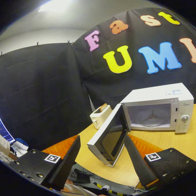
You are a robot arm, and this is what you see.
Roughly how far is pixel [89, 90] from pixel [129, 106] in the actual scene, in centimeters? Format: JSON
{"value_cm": 80}
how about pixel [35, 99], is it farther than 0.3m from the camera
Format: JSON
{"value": true}
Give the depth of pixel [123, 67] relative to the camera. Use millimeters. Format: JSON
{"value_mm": 849}
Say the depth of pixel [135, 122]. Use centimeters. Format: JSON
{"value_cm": 53}
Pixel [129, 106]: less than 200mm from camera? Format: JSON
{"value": false}
